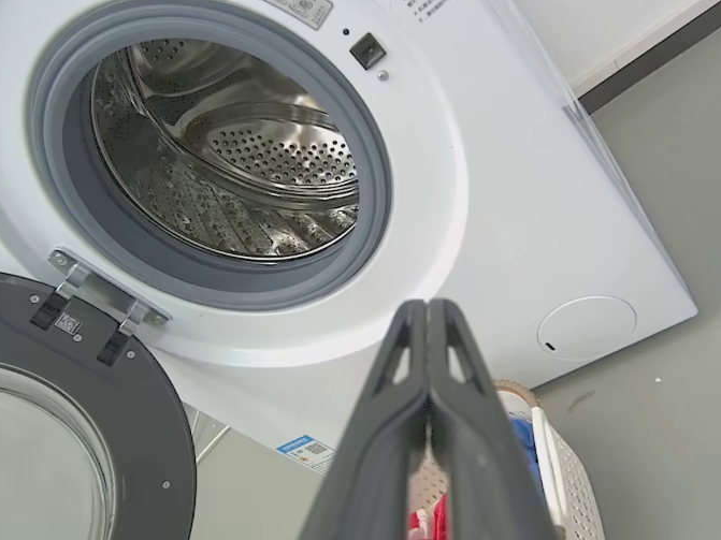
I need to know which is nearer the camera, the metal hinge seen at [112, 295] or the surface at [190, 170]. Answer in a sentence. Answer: The metal hinge seen at [112, 295] and the surface at [190, 170] differ in depth, and the closer of them is the metal hinge seen at [112, 295].
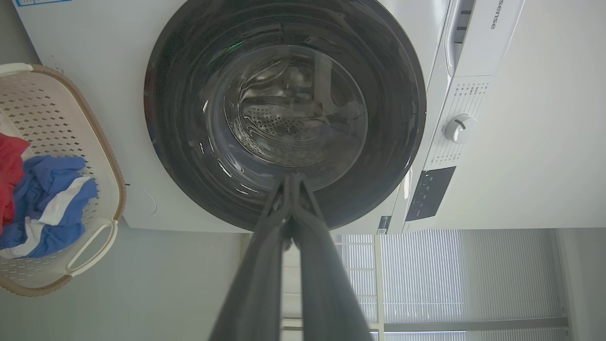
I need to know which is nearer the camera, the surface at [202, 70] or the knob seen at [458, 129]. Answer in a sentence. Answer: The surface at [202, 70] and the knob seen at [458, 129] differ in depth, and the closer of them is the surface at [202, 70].
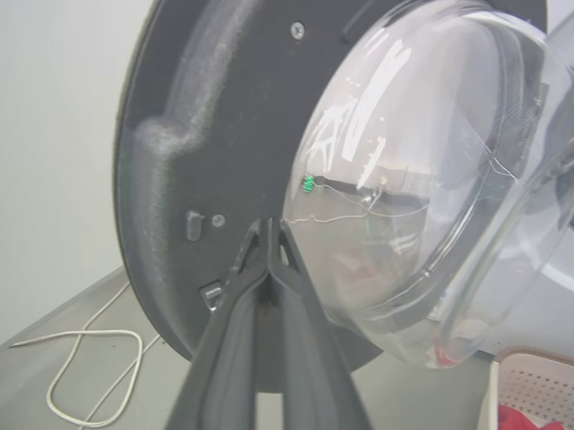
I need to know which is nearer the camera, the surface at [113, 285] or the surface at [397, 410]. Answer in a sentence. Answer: The surface at [113, 285] and the surface at [397, 410] differ in depth, and the closer of them is the surface at [397, 410].
